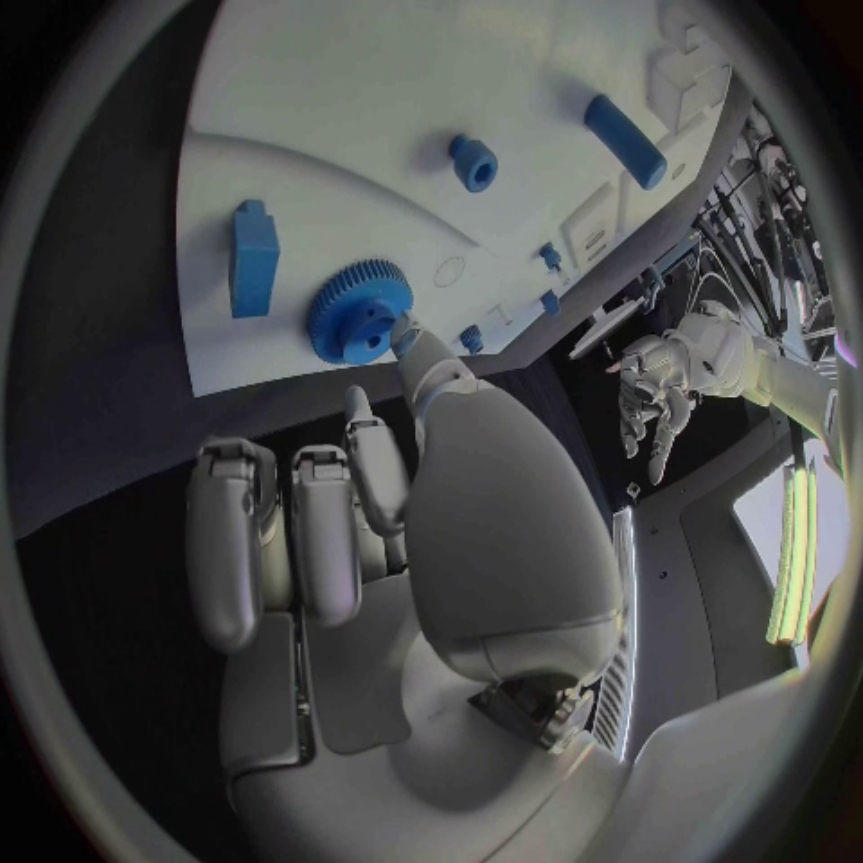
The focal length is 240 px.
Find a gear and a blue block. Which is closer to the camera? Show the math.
Gear: at (356, 313), depth ≈ 10.8 cm
Blue block: at (254, 258), depth ≈ 4.8 cm
Compare the depths: 4.8 < 10.8
Closer: blue block
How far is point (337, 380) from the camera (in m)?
0.193
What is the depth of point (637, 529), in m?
1.910
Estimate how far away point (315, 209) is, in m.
0.068
